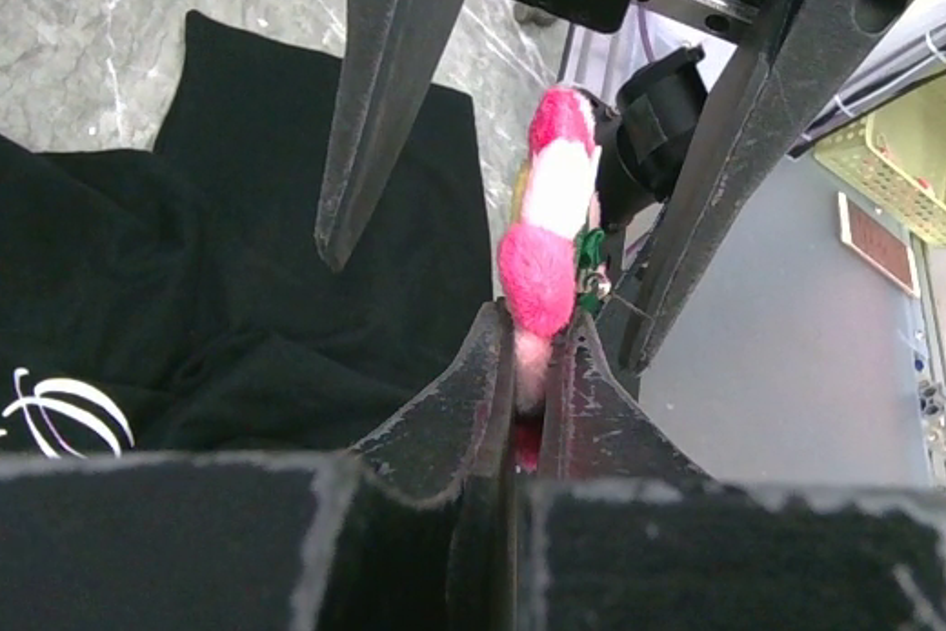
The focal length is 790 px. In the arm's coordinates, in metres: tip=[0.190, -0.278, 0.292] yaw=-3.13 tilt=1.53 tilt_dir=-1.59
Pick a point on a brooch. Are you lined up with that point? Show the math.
Brooch: pixel (552, 228)
Going straight down, the gripper lands at: (165, 577)
Gap right in the picture ~ -0.015 m, ignoring height (the point only appears right of the landing spot because of the viewpoint)
Gap up in the picture ~ 0.003 m
Picture right, in the arm's axes = (cos(yaw), sin(yaw)) = (cos(-3.13), sin(-3.13)) = (-1.000, -0.012)
Picture up, in the arm's axes = (-sin(yaw), cos(yaw)) = (0.012, -1.000)
Move = gap right * picture right + gap up * picture up = -0.015 * (-1.000, -0.012) + 0.003 * (0.012, -1.000) = (0.015, -0.003) m
Goal = tip + move = (0.190, -0.278) + (0.015, -0.003) = (0.205, -0.281) m
Distance to move = sqrt(0.015**2 + (-0.003)**2) = 0.015 m
Lined up (within 0.02 m)? 0.015 < 0.02, so yes
